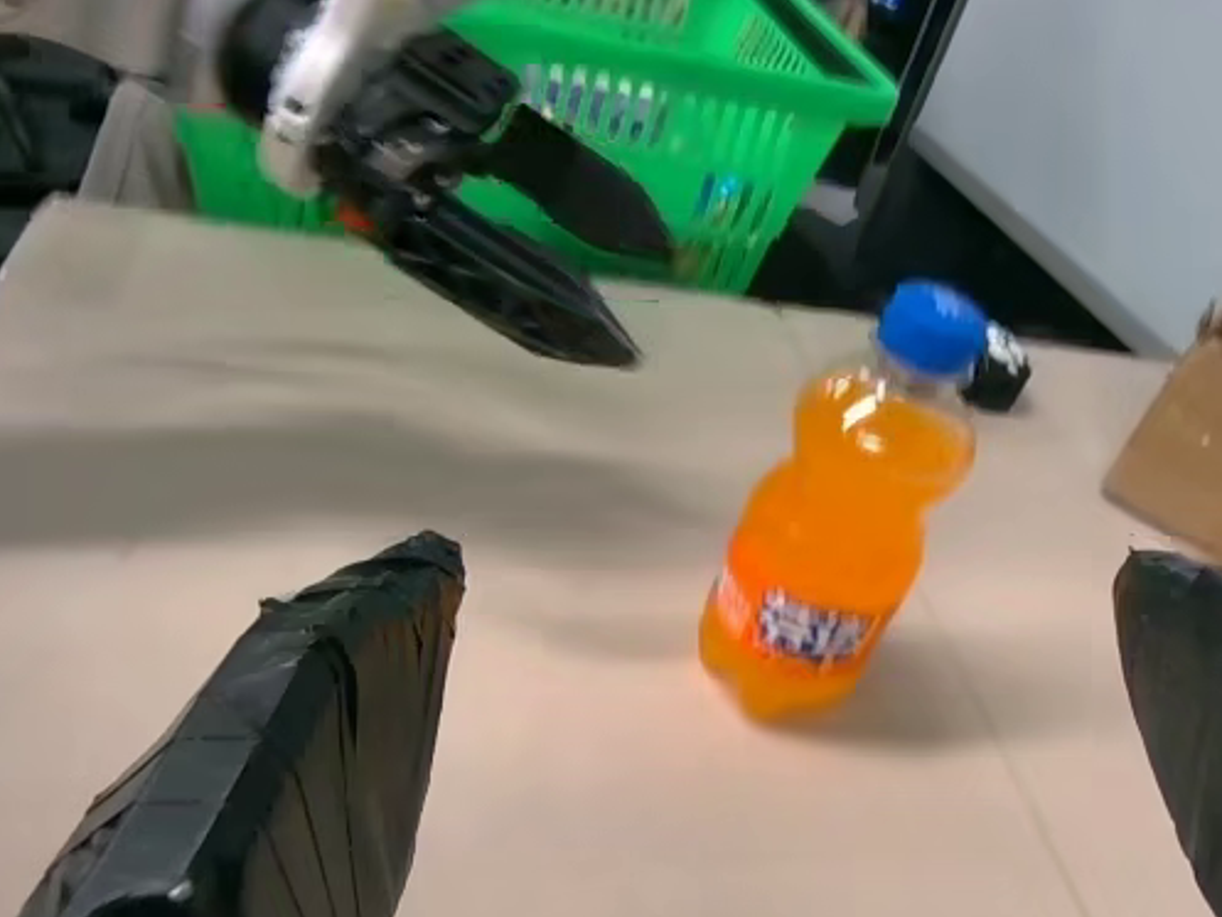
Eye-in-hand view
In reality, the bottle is 51 millimeters wide.
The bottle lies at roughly 303 millimeters from the camera.
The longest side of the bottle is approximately 154 millimeters.
